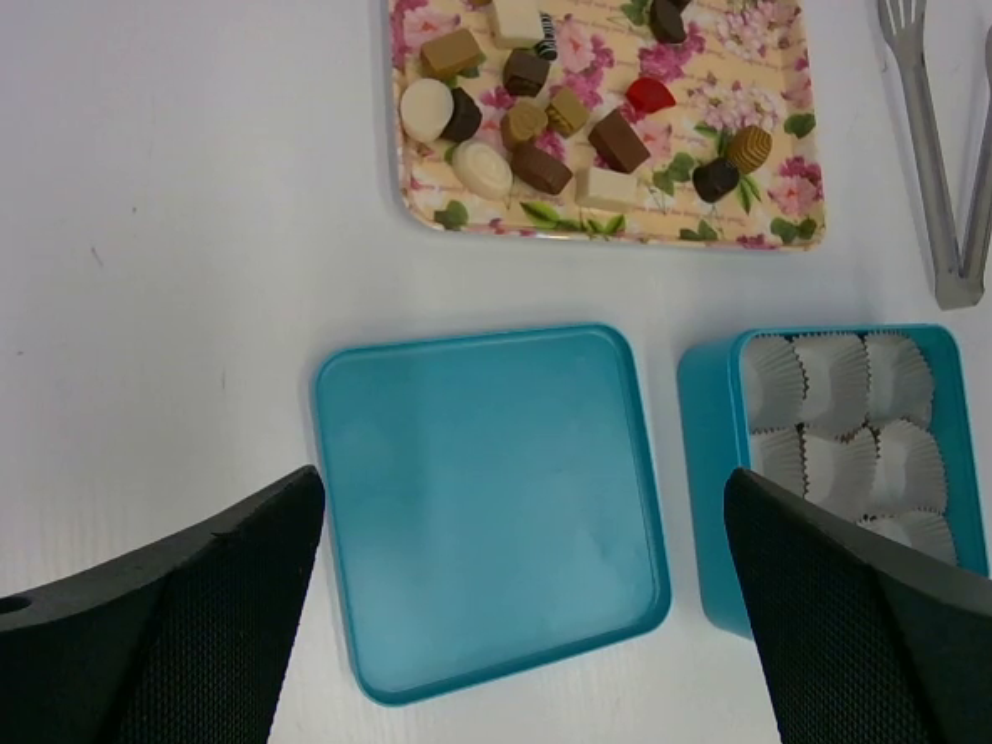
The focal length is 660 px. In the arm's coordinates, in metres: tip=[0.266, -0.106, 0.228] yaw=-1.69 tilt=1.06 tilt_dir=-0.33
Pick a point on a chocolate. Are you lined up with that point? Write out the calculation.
Chocolate: pixel (612, 134)
Where the gripper would land if lowered vertically: (386, 496)
Error right in the picture ≈ 0.124 m
Error up in the picture ≈ 0.216 m
Picture right, in the arm's axes = (cos(yaw), sin(yaw)) = (cos(-1.69), sin(-1.69)) = (-0.119, -0.993)
Picture up, in the arm's axes = (-sin(yaw), cos(yaw)) = (0.993, -0.119)
Move = error right × picture right + error up × picture up = 0.124 × (-0.119, -0.993) + 0.216 × (0.993, -0.119) = (0.200, -0.149) m
Goal = tip + move = (0.266, -0.106) + (0.200, -0.149) = (0.466, -0.255) m
Distance to move = √(0.200² + (-0.149)²) = 0.249 m
Lined up (within 0.02 m)? 0.249 ≥ 0.02, so no
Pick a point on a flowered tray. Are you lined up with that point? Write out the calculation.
Flowered tray: pixel (739, 74)
Where the gripper would land if lowered vertically: (386, 496)
Error right in the picture ≈ 0.232 m
Error up in the picture ≈ 0.293 m
Picture right, in the arm's axes = (cos(yaw), sin(yaw)) = (cos(-1.69), sin(-1.69)) = (-0.119, -0.993)
Picture up, in the arm's axes = (-sin(yaw), cos(yaw)) = (0.993, -0.119)
Move = error right × picture right + error up × picture up = 0.232 × (-0.119, -0.993) + 0.293 × (0.993, -0.119) = (0.263, -0.265) m
Goal = tip + move = (0.266, -0.106) + (0.263, -0.265) = (0.529, -0.371) m
Distance to move = √(0.263² + (-0.265)²) = 0.373 m
Lined up (within 0.02 m)? 0.373 ≥ 0.02, so no
